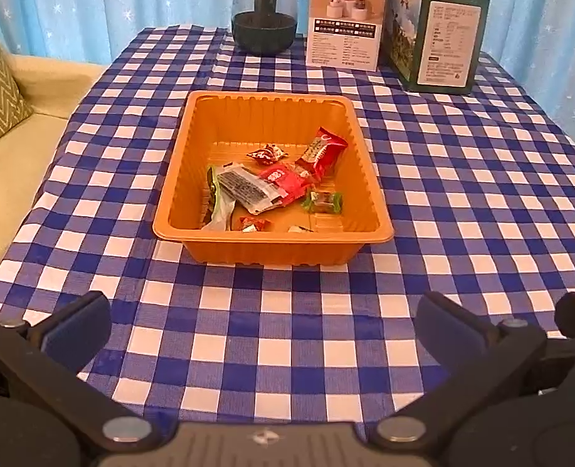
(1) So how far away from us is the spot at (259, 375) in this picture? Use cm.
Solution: about 37.9 cm
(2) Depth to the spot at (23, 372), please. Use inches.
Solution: about 2.9 in
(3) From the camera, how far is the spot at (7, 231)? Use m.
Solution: about 0.919 m
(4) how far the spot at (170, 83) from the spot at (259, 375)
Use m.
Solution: about 0.540 m
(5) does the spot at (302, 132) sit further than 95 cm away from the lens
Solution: no
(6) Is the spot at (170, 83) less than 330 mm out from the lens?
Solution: no
